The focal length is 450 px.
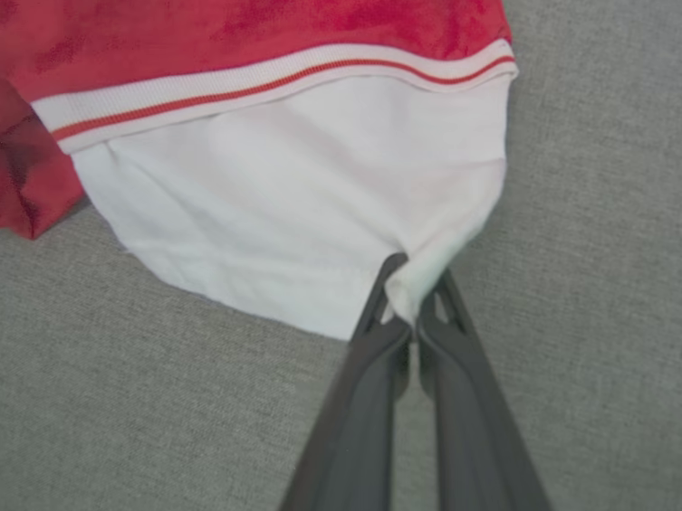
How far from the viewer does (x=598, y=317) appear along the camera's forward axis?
6.02 inches

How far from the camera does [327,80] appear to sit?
0.514 ft

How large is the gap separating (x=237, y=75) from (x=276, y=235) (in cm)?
6.2

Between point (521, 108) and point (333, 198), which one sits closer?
point (333, 198)

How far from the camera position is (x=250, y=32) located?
16.1 cm

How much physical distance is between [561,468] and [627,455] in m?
0.024

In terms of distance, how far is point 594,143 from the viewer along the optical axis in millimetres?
162

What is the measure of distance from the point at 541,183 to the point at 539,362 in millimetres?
69

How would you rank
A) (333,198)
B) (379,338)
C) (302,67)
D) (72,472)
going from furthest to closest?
(72,472) > (302,67) > (333,198) > (379,338)

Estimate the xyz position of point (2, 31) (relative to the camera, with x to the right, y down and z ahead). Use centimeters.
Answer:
(-10.1, -6.7, 14.1)

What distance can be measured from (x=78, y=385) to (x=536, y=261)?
0.596 ft

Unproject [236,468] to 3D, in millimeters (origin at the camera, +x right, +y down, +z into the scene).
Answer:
(-38, 78, 170)

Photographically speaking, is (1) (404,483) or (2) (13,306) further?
(2) (13,306)

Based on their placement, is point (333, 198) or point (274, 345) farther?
point (274, 345)

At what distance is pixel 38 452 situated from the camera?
186mm

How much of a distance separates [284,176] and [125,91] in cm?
6.1

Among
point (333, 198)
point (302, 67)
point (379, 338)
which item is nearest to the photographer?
point (379, 338)

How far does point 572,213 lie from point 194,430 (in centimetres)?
16.5

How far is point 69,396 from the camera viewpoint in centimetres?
18.5

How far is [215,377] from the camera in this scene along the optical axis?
0.570ft

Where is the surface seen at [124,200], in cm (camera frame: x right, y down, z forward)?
(-6.9, -1.8, 15.3)

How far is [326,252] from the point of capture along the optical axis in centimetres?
13.9

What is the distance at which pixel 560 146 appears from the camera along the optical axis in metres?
0.164
